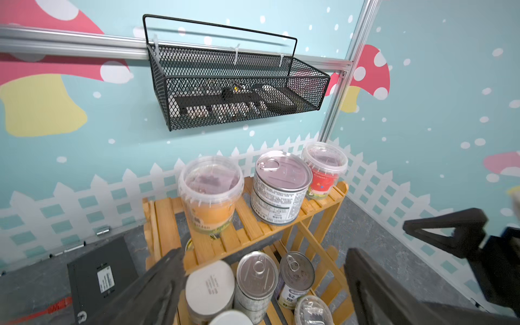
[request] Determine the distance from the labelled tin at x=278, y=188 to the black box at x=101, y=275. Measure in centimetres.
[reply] 43.9 centimetres
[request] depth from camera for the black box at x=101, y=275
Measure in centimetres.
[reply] 37.6 centimetres
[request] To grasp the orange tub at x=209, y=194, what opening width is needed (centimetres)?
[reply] 6.3 centimetres
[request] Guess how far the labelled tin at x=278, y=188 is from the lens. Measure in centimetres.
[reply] 20.7 centimetres
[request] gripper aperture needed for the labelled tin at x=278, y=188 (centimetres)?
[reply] 6.6 centimetres
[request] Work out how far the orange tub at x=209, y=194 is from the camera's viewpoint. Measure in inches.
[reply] 7.4 inches
